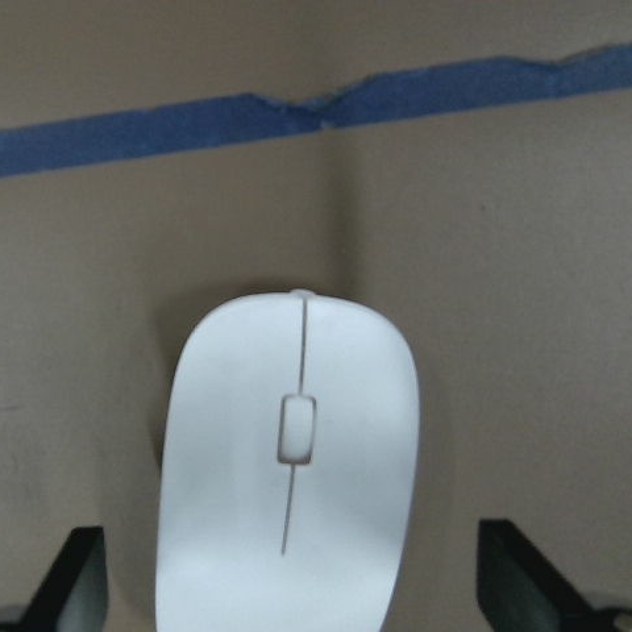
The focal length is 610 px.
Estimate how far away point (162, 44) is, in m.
0.13
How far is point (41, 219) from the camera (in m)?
0.14
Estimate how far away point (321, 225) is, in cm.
14.0
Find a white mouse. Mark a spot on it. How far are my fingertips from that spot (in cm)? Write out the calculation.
Where the fingertips would meet: at (287, 536), depth ≈ 16.0 cm
White mouse: at (290, 448), depth ≈ 13.7 cm
Forward = object depth - fingertip depth = 13.7 - 16.0 = -2.3 cm
Right of the fingertips ≈ -0.1 cm
Down from the fingertips ≈ -2.8 cm
Total distance = sqrt(forward^2 + right^2 + down^2) = sqrt((-2.3)^2 + (-0.1)^2 + (-2.8)^2) = 3.6 cm
